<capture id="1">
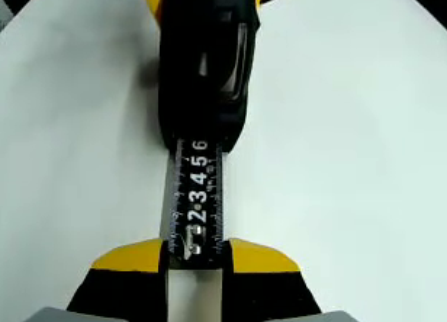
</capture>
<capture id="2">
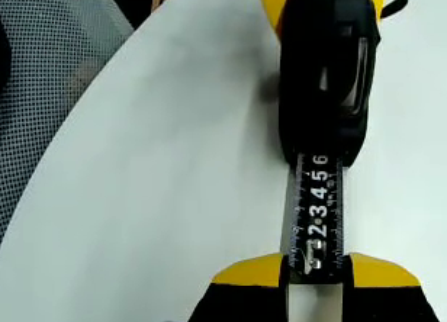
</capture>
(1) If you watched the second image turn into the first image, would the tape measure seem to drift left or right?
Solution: Left.
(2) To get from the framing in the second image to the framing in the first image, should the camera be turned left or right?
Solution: Right.
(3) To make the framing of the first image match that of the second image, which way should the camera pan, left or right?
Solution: Left.
